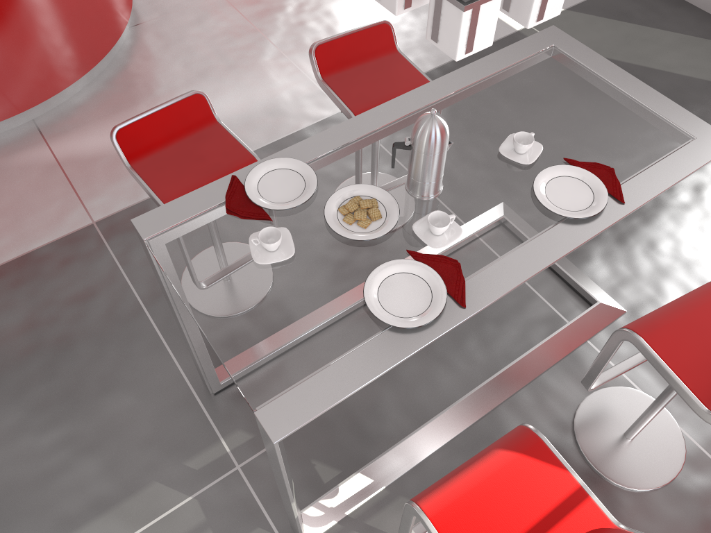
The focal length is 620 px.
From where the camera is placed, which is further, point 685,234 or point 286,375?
point 685,234

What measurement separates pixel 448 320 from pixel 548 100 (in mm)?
960

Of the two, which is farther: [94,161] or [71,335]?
[94,161]

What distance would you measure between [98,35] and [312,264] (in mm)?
2758

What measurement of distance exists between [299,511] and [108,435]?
87 cm

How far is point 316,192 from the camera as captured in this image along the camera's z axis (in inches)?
71.4

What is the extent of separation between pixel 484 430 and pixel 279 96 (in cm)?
227

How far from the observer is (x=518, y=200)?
180 centimetres

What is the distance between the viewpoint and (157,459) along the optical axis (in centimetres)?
235

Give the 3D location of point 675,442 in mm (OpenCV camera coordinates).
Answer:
(1239, 680, 2380)

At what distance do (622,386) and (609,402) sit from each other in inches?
3.8

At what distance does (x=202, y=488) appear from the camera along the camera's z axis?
7.50ft

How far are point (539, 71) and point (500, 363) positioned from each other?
1.18m

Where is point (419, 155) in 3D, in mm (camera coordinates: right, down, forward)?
(173, -301, 1675)

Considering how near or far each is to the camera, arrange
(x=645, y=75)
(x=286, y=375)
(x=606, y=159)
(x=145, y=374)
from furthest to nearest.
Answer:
(x=645, y=75), (x=145, y=374), (x=606, y=159), (x=286, y=375)

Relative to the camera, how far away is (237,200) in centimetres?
179

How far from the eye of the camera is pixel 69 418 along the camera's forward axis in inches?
96.4

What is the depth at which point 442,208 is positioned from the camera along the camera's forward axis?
1.78 metres

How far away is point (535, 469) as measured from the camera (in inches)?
62.5

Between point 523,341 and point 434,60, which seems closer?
point 523,341

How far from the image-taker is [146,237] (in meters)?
1.71

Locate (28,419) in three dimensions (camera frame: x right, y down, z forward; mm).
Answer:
(-1300, 608, 2446)

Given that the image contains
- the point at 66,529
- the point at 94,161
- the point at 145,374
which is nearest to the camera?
the point at 66,529
